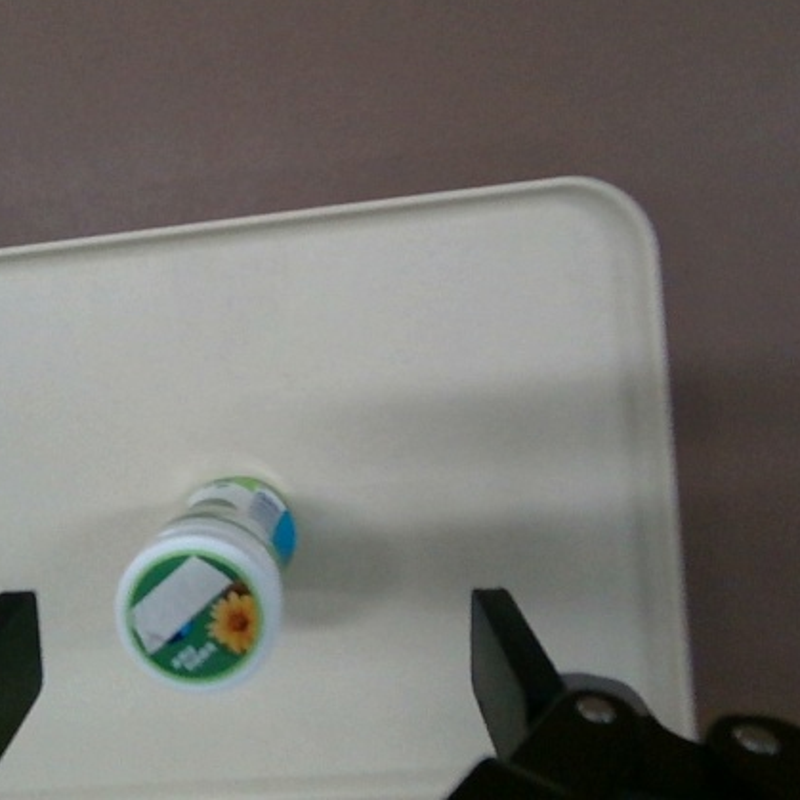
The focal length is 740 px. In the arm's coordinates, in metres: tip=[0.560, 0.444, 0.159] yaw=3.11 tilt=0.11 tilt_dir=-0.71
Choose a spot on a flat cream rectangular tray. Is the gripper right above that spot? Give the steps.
Flat cream rectangular tray: at (447, 363)
Going straight down, the gripper lands at: (318, 442)
Gap right in the image ≈ 0.055 m
Gap up in the image ≈ 0.034 m
Image right, in the arm's axes = (cos(yaw), sin(yaw)) = (cos(3.11), sin(3.11)) = (-1.000, 0.032)
Image up, in the arm's axes = (-sin(yaw), cos(yaw)) = (-0.032, -1.000)
Move = gap right × image right + gap up × image up = 0.055 × (-1.000, 0.032) + 0.034 × (-0.032, -1.000) = (-0.056, -0.032) m
Target = tip + move = (0.560, 0.444) + (-0.056, -0.032) = (0.504, 0.412) m
Distance to move = √((-0.056)² + (-0.032)²) = 0.064 m
Lined up (within 0.02 m)? 0.064 ≥ 0.02, so no
